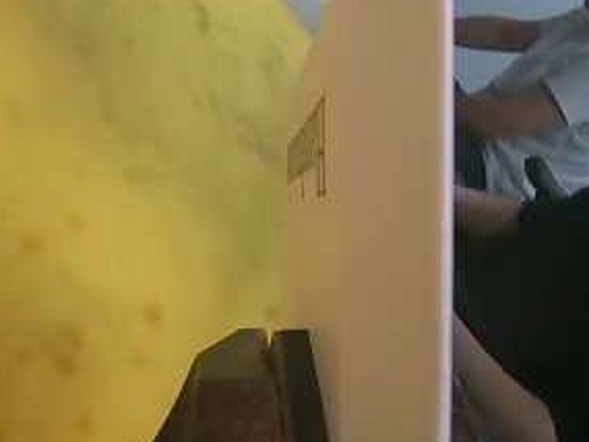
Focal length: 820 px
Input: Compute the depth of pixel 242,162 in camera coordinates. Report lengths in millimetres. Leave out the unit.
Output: 298
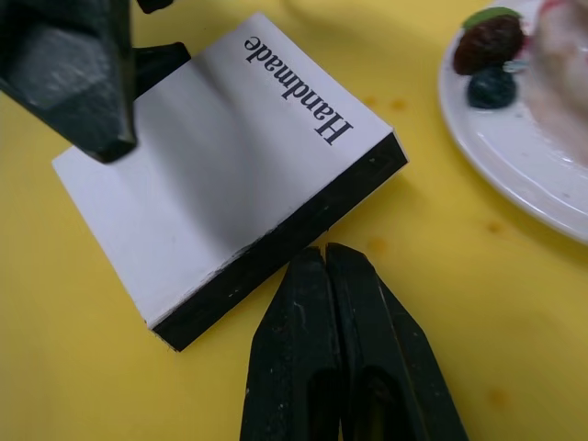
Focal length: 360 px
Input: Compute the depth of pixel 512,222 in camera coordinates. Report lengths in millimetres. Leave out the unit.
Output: 106
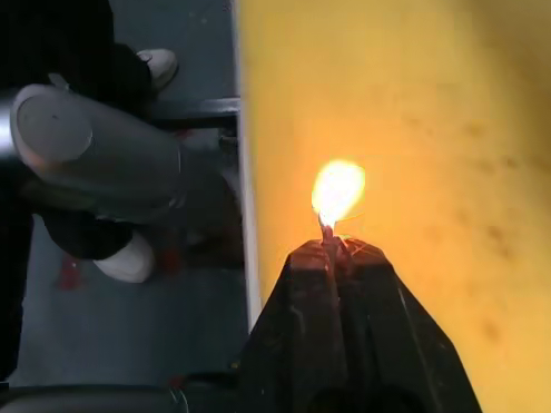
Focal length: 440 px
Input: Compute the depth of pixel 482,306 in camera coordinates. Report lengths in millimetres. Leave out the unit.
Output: 160
